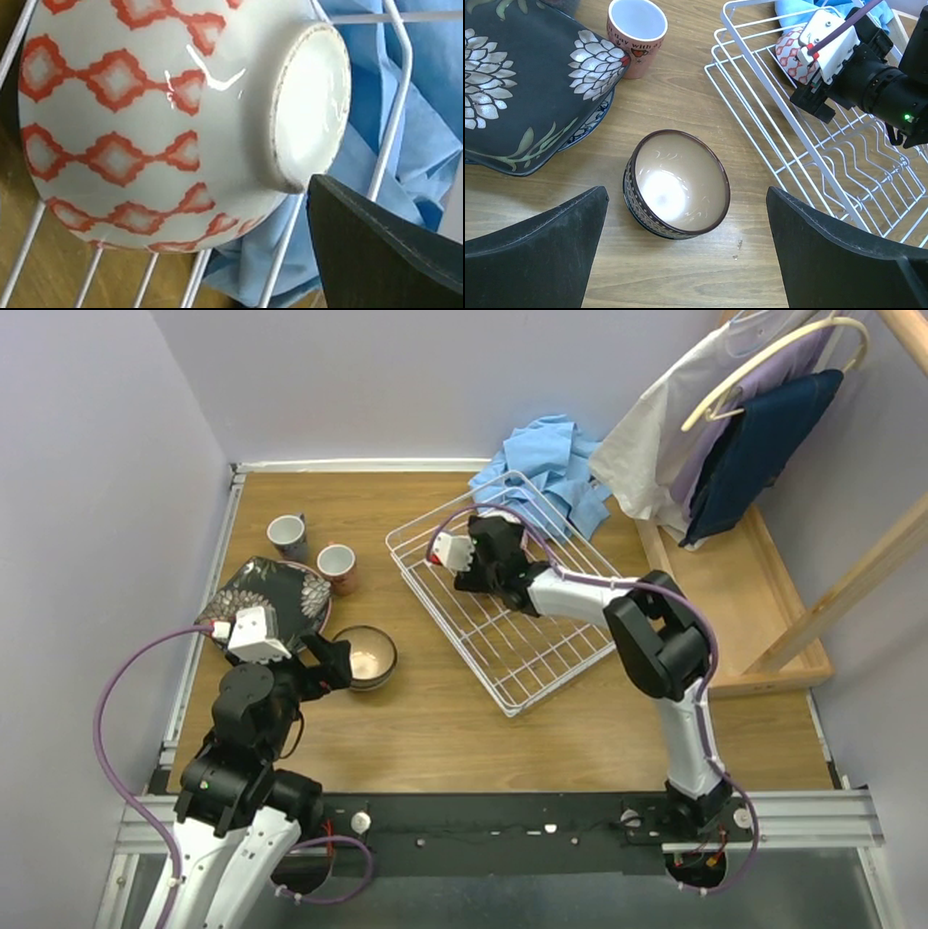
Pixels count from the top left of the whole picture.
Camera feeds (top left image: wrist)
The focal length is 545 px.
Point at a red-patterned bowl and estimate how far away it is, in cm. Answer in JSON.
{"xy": [154, 72], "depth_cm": 13.2}
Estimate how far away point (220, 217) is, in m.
0.153
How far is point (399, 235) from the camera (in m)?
0.096
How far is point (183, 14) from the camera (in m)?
0.134
